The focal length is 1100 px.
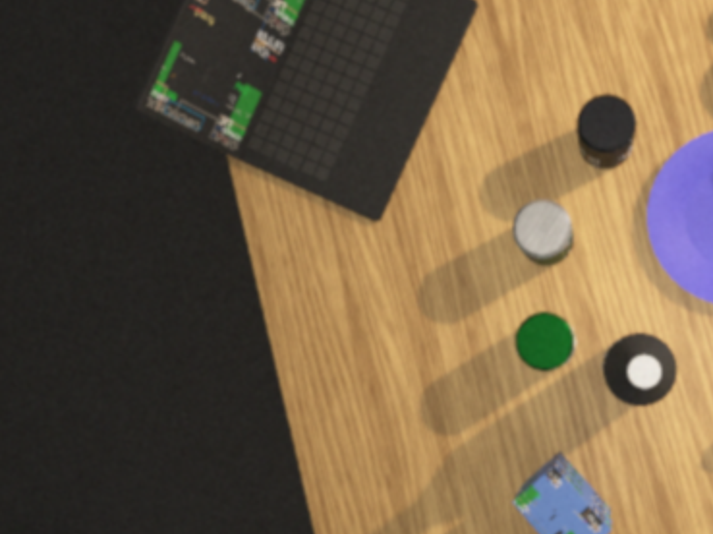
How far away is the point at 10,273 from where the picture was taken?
2.26 metres

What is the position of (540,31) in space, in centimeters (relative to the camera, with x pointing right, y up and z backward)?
(22.7, 29.0, -134.8)

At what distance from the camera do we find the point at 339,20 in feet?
4.56

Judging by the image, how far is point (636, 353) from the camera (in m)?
1.07

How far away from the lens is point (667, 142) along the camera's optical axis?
130.4 cm

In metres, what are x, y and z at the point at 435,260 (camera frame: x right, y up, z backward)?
(0.098, 0.008, -1.355)

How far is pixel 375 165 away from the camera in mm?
1368

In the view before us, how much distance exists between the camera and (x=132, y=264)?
2207 mm

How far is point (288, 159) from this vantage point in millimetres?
1393

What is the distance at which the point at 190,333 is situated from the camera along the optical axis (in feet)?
7.12
